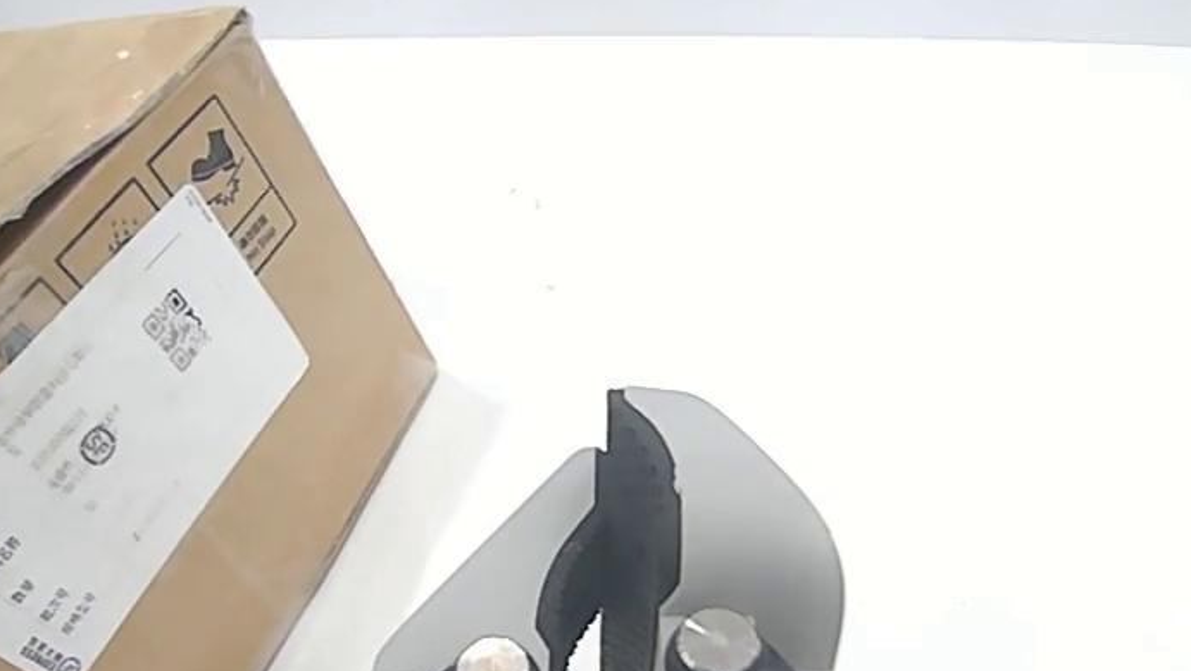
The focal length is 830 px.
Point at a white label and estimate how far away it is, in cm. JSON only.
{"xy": [71, 475], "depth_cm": 21.8}
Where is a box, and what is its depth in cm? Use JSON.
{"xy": [24, 297], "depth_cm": 20.0}
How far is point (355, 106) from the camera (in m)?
0.530
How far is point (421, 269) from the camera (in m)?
0.415
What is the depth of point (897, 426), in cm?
30.0
